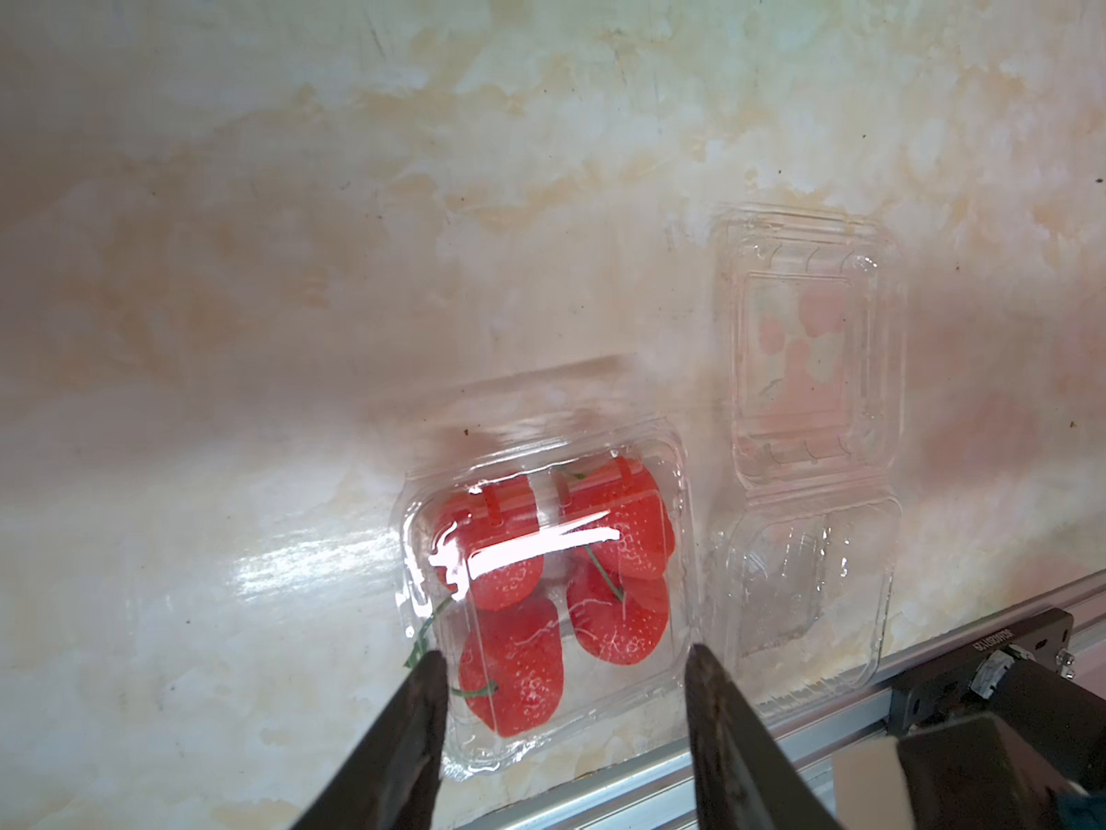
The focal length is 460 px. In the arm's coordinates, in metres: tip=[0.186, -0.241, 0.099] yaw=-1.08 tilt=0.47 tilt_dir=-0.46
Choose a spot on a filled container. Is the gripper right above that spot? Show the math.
Filled container: at (652, 689)
Spot straight below the gripper: (494, 547)
Error right in the image: about 0.084 m
Error up in the image: about -0.102 m
Image right, in the arm's axes = (cos(yaw), sin(yaw)) = (cos(-1.08), sin(-1.08)) = (0.471, -0.882)
Image up, in the arm's axes = (-sin(yaw), cos(yaw)) = (0.882, 0.471)
Move = error right * image right + error up * image up = 0.084 * (0.471, -0.882) + (-0.102) * (0.882, 0.471) = (-0.050, -0.122) m
New position = tip + move = (0.186, -0.241) + (-0.050, -0.122) = (0.136, -0.363) m
Distance to move = sqrt((-0.050)^2 + (-0.122)^2) = 0.132 m
Lined up (within 0.02 m)? 0.132 >= 0.02, so no
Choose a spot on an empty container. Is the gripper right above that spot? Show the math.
Empty container: at (811, 461)
Spot straight below the gripper: (494, 547)
Error right in the image: about 0.173 m
Error up in the image: about -0.005 m (measured in the arm's xy plane; from this camera angle, the point appears above the landing spot)
Image right, in the arm's axes = (cos(yaw), sin(yaw)) = (cos(-1.08), sin(-1.08)) = (0.471, -0.882)
Image up, in the arm's axes = (-sin(yaw), cos(yaw)) = (0.882, 0.471)
Move = error right * image right + error up * image up = 0.173 * (0.471, -0.882) + (-0.005) * (0.882, 0.471) = (0.077, -0.155) m
New position = tip + move = (0.186, -0.241) + (0.077, -0.155) = (0.263, -0.396) m
Distance to move = sqrt(0.077^2 + (-0.155)^2) = 0.173 m
Lined up (within 0.02 m)? 0.173 >= 0.02, so no
